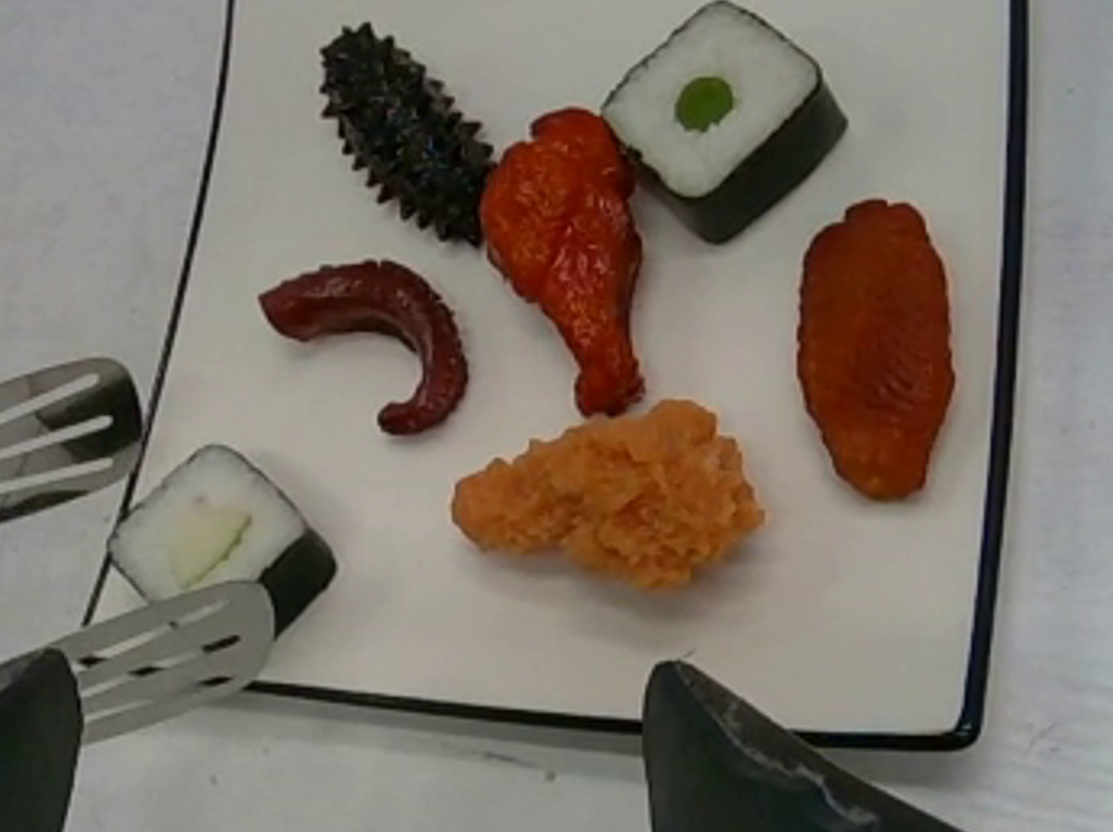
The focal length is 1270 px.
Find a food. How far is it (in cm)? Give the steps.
Pixel: (727, 117)
Edges: (649, 182), (801, 52)
Span in the image = √((801 - 649)² + (182 - 52)²) = 200 px
Physical span ≈ 4.3 cm
Distance = focal length · physical span / span in the image = 1270 · 4.3 / 200 = 27.3 cm
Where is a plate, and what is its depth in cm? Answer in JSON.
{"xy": [843, 617], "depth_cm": 26.1}
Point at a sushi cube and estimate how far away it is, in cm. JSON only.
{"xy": [211, 520], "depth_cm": 30.4}
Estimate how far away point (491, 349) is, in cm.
32.4
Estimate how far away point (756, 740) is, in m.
0.12
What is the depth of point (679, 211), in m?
0.30
